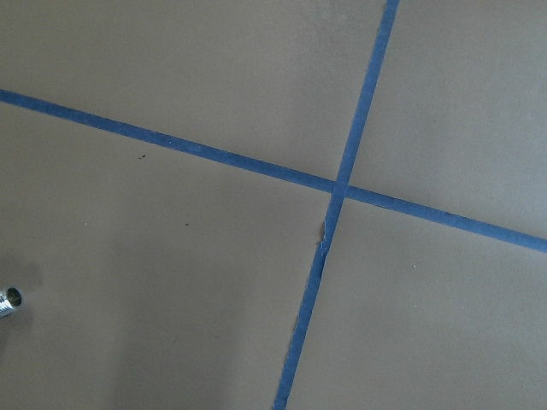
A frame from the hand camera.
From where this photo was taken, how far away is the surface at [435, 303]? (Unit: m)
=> 0.312
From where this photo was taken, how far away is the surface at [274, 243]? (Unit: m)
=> 0.315
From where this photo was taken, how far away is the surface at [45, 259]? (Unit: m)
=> 0.315
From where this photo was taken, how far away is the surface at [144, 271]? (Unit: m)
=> 0.315
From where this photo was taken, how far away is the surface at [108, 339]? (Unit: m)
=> 0.313
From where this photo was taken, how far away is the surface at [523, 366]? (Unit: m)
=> 0.310
